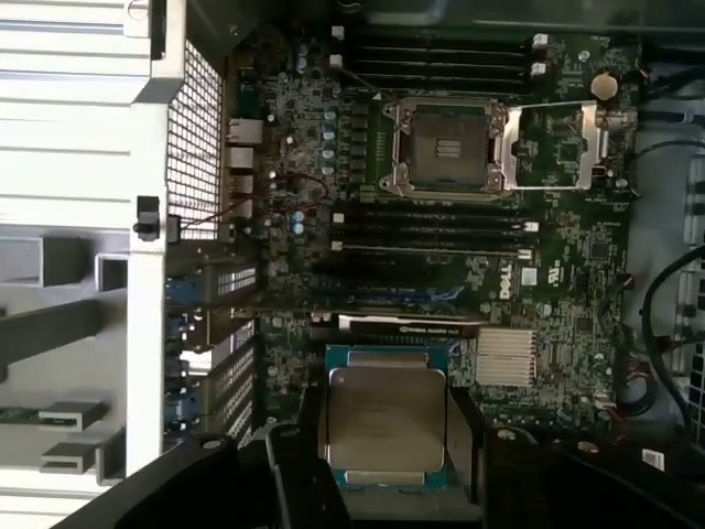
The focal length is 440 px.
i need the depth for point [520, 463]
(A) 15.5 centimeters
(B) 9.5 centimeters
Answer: B
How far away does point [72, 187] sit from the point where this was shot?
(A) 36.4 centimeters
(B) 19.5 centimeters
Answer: A
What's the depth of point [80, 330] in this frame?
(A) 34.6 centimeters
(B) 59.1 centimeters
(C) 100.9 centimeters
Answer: A
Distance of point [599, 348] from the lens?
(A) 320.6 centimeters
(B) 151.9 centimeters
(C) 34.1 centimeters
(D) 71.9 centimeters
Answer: C
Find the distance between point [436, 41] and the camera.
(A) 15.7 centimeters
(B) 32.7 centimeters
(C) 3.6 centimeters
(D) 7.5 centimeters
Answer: B
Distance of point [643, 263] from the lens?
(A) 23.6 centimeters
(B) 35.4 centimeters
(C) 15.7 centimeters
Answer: B
